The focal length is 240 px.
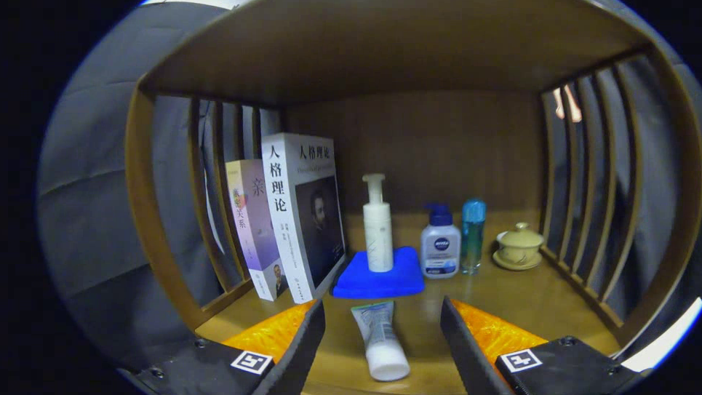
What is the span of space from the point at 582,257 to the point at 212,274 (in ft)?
3.209

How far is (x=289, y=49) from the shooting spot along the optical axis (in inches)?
8.20

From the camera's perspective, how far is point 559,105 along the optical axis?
256 millimetres

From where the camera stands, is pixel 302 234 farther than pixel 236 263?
No

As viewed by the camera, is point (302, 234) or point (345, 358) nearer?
point (345, 358)

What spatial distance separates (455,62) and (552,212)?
0.335 meters

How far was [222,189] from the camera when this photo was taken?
1.051 feet

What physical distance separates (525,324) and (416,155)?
0.357 m

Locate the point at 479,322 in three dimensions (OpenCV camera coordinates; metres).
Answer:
(0.065, 0.076, 0.095)

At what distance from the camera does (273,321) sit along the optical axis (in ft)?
0.364

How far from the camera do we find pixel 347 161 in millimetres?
453

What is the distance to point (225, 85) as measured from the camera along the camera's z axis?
268 millimetres

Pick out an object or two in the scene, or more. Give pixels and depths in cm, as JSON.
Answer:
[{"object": "blue folded cloth", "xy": [379, 276], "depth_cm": 33.5}, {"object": "saucer", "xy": [516, 267], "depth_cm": 29.8}, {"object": "wooden countertop", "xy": [540, 302], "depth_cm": 21.2}, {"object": "small white lotion bottle", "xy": [439, 246], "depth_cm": 32.2}, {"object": "white tube", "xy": [381, 339], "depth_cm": 18.4}, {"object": "white pump bottle", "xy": [377, 225], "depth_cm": 35.0}]

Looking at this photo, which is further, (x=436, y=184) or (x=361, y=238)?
(x=361, y=238)

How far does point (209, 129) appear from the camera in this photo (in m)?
0.293

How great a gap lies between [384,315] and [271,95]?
407mm

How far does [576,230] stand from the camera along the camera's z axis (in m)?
0.228

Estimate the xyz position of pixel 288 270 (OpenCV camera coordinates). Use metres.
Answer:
(-0.086, 0.109, 0.297)
